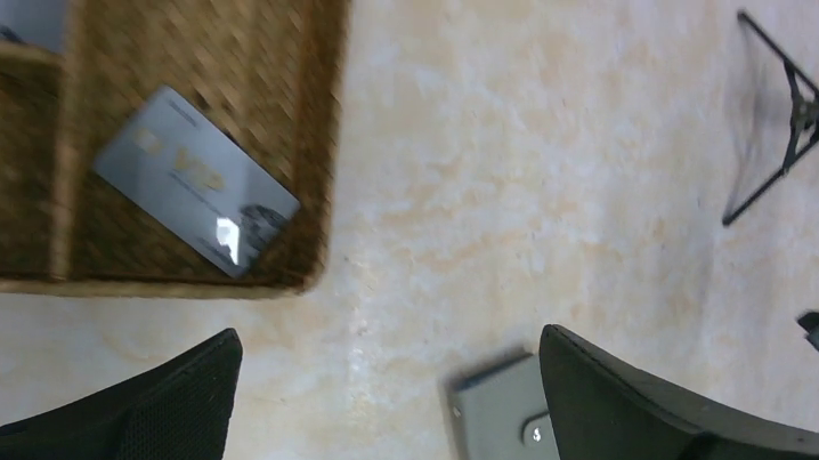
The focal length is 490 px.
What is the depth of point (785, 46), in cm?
47.2
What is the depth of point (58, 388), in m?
0.232
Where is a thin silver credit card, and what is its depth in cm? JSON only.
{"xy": [172, 162], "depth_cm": 24.0}
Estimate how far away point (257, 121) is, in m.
0.259
